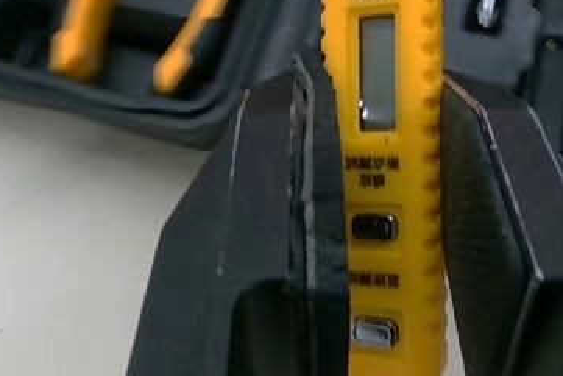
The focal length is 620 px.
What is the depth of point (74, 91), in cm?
18.1
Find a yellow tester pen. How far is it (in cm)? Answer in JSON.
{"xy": [382, 39], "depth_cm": 8.9}
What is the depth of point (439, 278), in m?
0.09
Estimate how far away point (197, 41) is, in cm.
17.9
